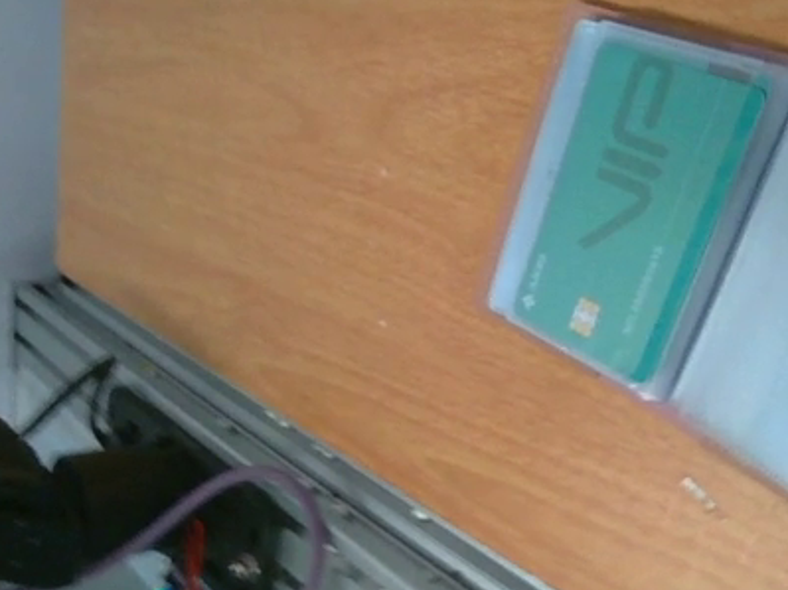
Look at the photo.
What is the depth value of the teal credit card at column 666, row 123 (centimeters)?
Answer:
21.3
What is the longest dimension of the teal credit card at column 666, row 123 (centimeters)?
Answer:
8.7
